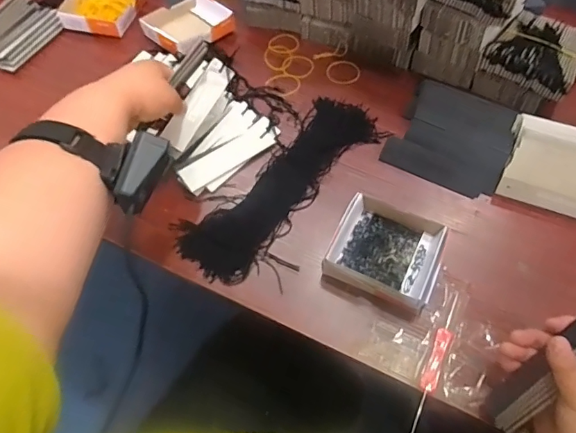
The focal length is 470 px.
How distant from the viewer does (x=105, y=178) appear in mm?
407

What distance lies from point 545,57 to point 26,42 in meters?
0.74

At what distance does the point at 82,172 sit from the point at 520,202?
1.577 ft

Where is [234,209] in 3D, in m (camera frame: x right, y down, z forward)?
(-0.061, -0.009, 0.555)

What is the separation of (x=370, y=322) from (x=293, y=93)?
350mm

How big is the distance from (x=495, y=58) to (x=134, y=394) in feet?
1.95

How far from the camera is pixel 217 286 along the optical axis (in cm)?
51.4

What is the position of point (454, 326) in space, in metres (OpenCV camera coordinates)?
(0.171, 0.111, 0.480)

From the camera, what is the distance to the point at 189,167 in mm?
580

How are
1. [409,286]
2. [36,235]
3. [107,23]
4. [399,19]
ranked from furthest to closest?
[107,23], [399,19], [409,286], [36,235]

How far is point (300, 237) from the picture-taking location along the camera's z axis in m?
0.55

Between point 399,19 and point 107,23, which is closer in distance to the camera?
point 399,19

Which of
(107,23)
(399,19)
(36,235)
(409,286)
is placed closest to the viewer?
(36,235)

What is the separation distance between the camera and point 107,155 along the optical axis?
41.1cm

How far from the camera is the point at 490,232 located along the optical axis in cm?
55.2

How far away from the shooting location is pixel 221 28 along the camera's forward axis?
718mm

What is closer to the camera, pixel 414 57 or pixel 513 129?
pixel 513 129

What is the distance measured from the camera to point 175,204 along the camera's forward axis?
1.900 feet

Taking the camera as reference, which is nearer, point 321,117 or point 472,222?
point 472,222

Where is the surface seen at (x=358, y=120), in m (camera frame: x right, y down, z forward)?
(0.096, -0.130, 0.629)

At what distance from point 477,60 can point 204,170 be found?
38.8 centimetres

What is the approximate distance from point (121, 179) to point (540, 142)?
482 millimetres

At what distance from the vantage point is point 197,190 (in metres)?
0.58
